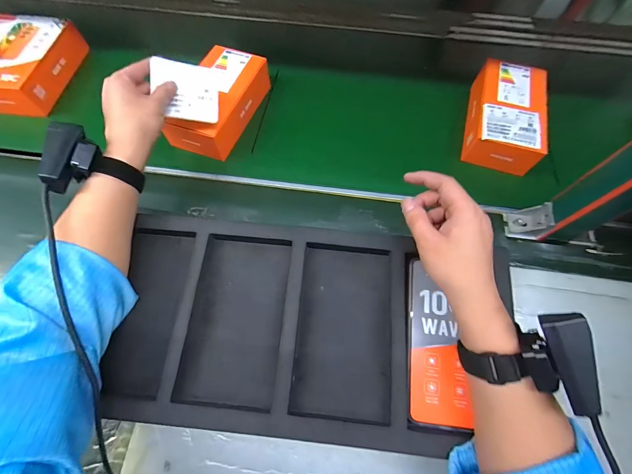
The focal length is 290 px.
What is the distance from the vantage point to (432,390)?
302mm

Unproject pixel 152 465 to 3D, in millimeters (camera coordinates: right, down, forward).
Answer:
(-182, 253, 326)

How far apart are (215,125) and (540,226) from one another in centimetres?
48.8

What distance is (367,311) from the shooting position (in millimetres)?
328

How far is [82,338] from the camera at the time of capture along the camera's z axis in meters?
0.265

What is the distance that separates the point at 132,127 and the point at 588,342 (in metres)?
0.475

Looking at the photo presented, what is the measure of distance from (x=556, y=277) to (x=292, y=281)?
1.198 ft

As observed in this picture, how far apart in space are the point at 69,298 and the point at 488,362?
0.371m

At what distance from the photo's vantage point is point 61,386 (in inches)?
8.98

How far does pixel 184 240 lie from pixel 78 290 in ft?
0.401

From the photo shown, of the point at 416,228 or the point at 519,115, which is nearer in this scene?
the point at 416,228

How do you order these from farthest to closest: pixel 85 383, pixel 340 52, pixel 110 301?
1. pixel 340 52
2. pixel 110 301
3. pixel 85 383

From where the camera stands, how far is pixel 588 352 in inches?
8.60

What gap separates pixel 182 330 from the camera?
1.024 ft

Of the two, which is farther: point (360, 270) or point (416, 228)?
point (360, 270)

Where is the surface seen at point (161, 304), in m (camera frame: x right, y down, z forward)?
(-0.181, 0.079, 0.344)

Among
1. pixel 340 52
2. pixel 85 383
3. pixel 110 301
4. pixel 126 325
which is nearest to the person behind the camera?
pixel 85 383

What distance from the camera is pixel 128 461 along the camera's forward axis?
32.8cm

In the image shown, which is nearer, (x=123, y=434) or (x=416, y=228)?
(x=416, y=228)

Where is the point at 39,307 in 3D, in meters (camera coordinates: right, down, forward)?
(-0.237, 0.060, 0.251)

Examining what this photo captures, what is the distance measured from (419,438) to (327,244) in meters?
0.215

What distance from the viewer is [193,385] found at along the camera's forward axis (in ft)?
1.014

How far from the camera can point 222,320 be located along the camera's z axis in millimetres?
333
